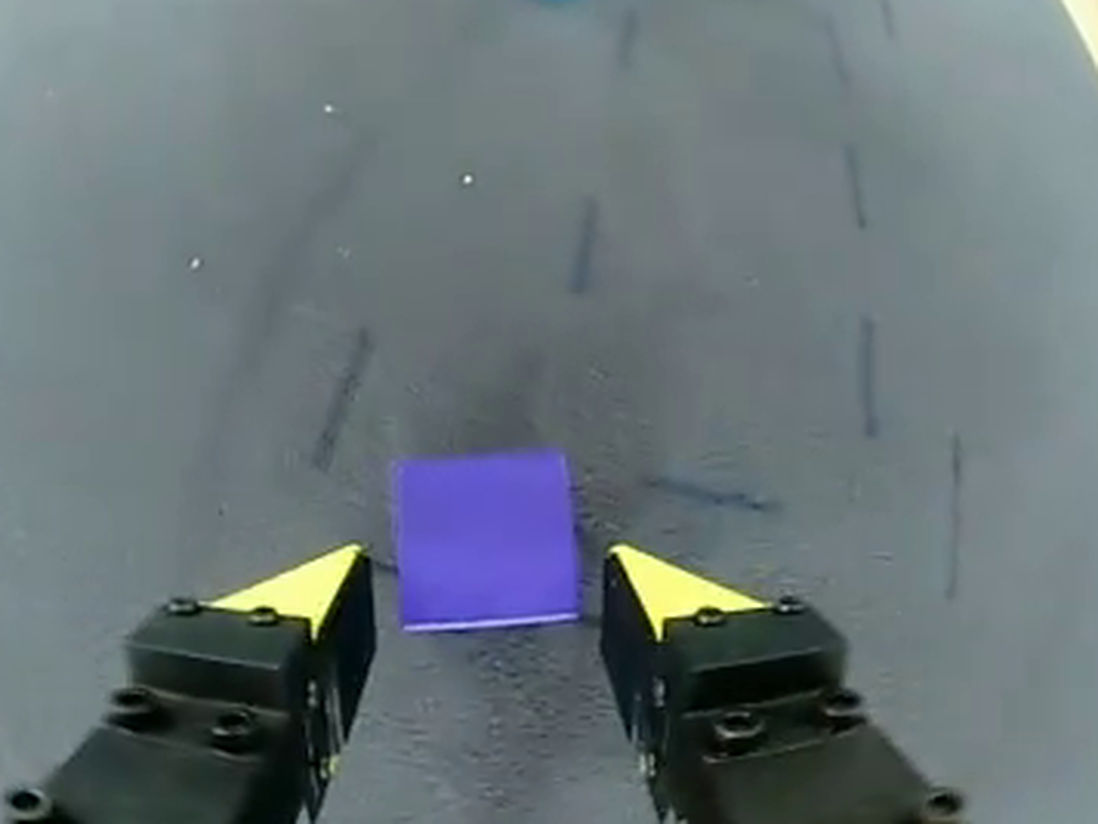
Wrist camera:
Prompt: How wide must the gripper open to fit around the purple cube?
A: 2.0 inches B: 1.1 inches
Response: B

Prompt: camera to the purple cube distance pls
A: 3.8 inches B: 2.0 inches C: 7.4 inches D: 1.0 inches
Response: A

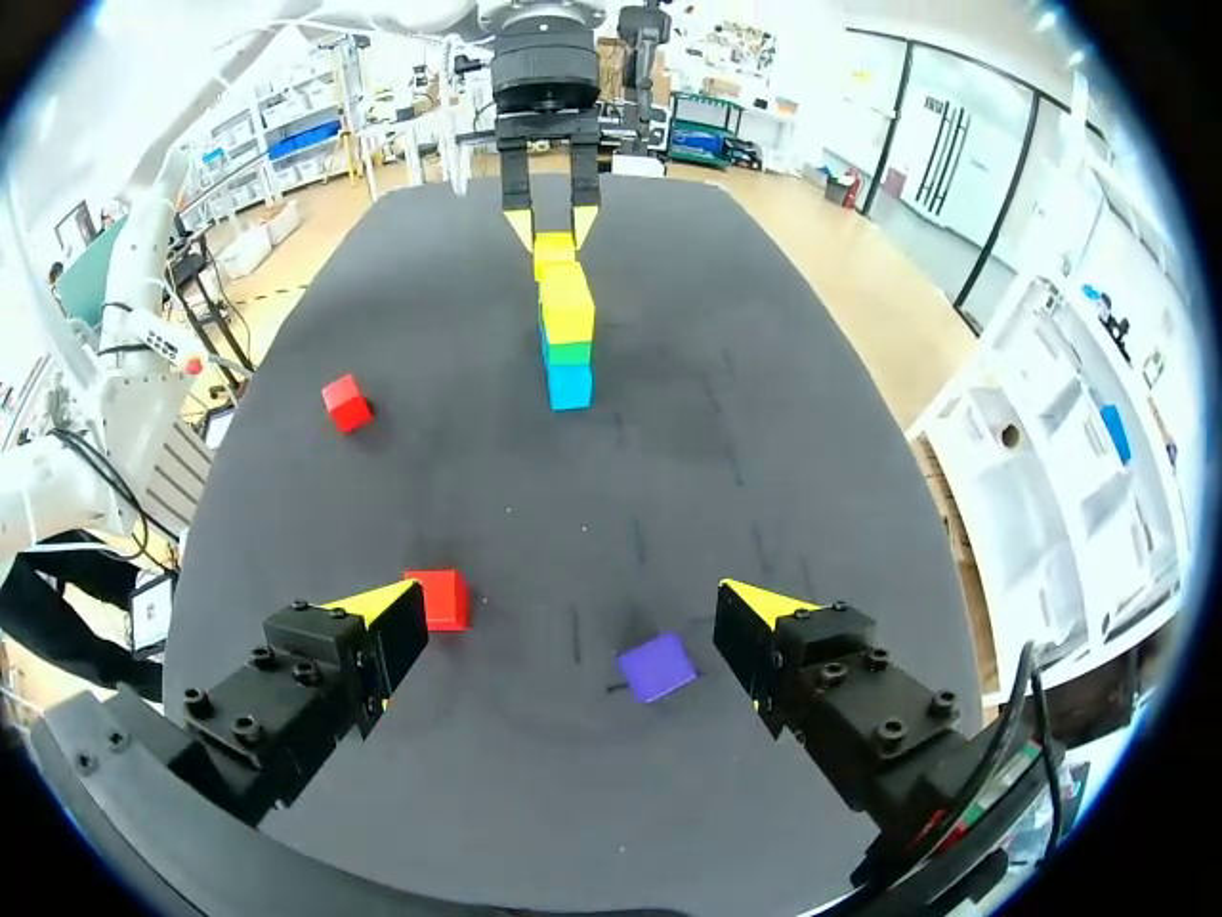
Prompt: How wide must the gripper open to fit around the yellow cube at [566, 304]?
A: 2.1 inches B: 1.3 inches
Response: B

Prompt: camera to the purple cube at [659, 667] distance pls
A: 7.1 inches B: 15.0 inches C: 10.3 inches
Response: A

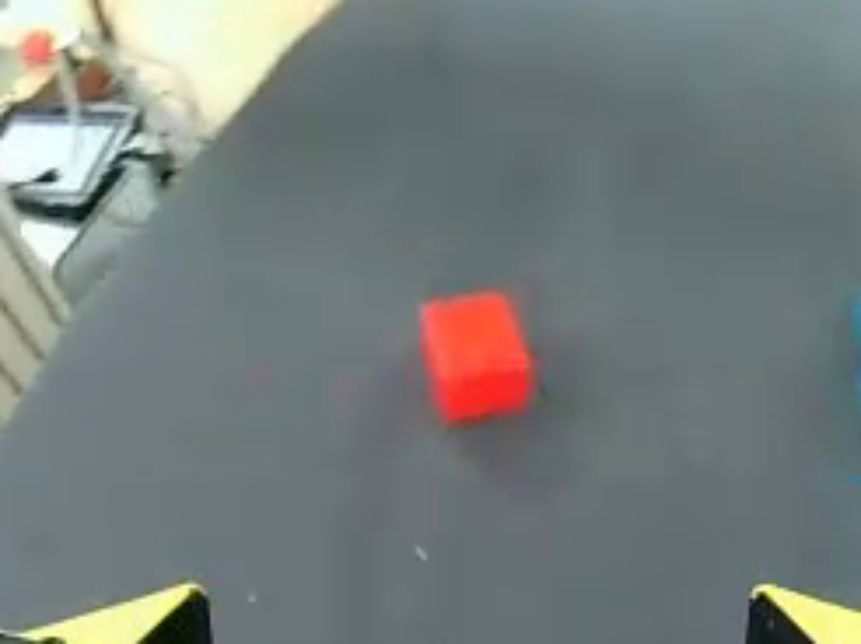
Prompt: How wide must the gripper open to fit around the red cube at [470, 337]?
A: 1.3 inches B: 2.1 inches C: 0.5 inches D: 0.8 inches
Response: A

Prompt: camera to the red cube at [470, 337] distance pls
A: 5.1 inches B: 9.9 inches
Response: B

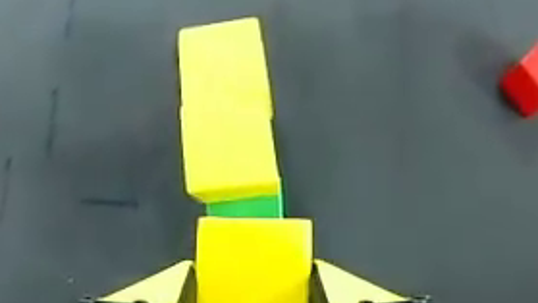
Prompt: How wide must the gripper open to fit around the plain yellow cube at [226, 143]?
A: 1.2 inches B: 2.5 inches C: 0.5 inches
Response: A

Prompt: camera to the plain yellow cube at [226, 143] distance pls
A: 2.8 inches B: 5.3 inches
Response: B

